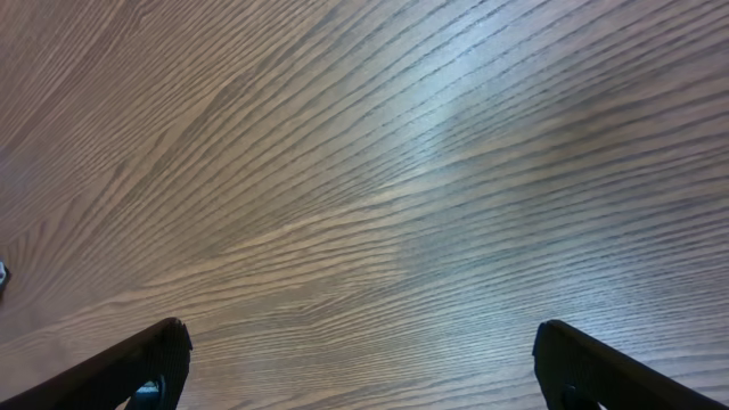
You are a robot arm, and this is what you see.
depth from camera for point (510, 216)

23.7 centimetres

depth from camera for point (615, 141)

20.3 centimetres

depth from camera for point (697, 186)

19.5 centimetres

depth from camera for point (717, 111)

18.3 centimetres

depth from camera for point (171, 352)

8.6 centimetres

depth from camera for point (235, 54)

27.5 centimetres

